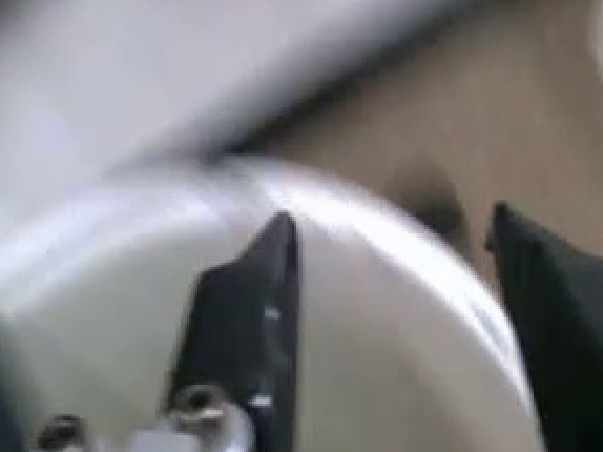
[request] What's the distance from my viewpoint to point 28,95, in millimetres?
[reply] About 409 mm.
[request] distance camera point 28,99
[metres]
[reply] About 0.410 m.
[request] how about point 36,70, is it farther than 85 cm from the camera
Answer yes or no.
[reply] No.
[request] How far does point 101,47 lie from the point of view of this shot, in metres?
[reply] About 0.410 m.
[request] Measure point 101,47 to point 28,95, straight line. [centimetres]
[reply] About 4.8 cm.
